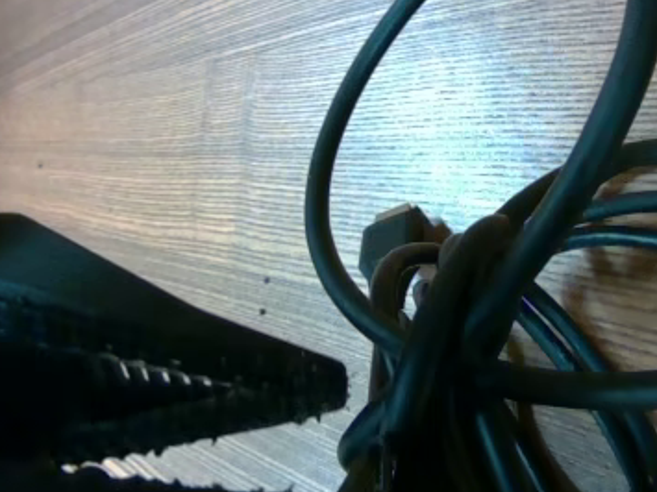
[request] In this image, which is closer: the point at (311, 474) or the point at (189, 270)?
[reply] point at (311, 474)
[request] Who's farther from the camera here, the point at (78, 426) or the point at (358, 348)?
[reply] point at (358, 348)
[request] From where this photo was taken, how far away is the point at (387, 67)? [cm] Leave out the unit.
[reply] 22.8
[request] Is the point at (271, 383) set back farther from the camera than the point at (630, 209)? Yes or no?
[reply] No
